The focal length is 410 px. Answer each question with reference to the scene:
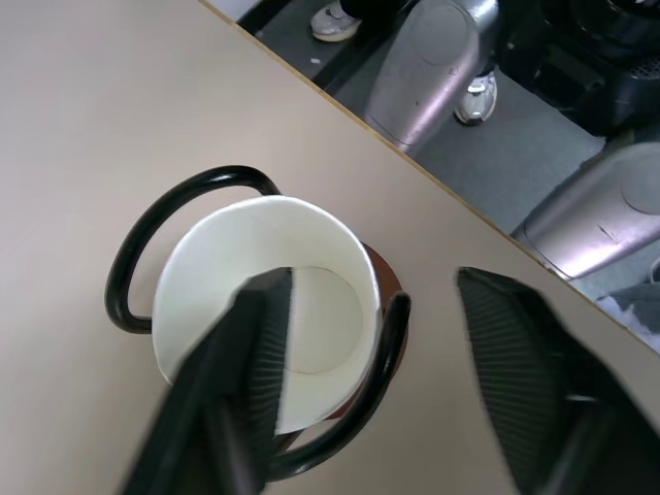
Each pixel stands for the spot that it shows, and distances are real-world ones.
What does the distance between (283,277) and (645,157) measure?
1.202 feet

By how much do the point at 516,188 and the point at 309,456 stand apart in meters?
0.963

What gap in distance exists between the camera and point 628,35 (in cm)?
28.7

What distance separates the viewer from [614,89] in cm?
31.8

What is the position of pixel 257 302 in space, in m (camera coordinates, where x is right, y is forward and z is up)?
(-0.014, 0.080, -0.010)

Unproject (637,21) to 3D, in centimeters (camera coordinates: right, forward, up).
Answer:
(21.2, 27.8, 16.0)

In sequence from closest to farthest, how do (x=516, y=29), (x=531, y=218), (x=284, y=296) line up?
(x=284, y=296) < (x=516, y=29) < (x=531, y=218)

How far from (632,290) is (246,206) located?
85.6 cm

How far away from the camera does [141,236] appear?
135 mm

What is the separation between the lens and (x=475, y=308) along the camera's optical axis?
101mm

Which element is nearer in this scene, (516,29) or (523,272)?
(523,272)

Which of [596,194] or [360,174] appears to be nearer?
[360,174]

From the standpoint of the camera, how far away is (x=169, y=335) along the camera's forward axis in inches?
5.81

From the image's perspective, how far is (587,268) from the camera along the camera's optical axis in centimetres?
43.0

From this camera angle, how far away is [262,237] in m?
0.162

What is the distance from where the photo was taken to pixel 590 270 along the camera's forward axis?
0.432m

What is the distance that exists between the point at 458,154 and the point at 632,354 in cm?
82.6

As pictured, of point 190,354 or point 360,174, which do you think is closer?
point 190,354

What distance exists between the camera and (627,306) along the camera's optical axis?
744mm

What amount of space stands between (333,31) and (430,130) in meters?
0.623

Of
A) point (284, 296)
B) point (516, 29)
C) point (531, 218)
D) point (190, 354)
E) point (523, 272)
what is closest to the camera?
point (190, 354)

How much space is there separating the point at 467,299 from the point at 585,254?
37.8 cm

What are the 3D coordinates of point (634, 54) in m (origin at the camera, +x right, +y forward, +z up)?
(0.223, 0.295, 0.146)
